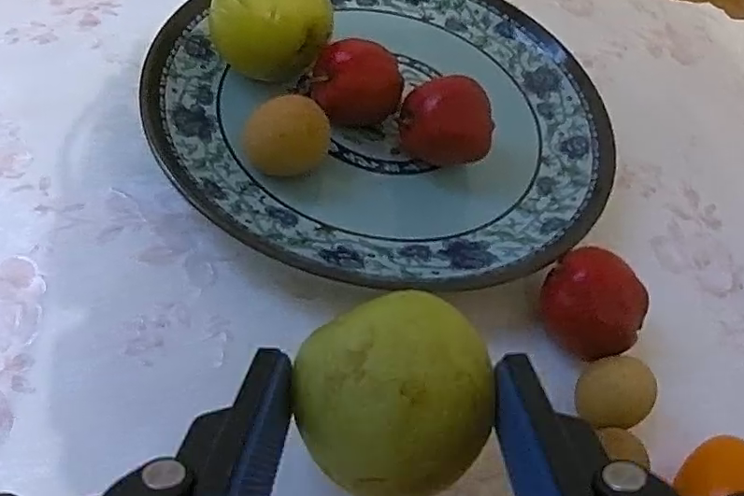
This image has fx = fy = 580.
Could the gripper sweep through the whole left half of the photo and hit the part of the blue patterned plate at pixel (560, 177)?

No

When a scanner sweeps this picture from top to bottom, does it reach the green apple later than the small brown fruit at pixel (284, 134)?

No

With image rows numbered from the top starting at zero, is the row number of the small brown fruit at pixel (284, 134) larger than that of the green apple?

Yes

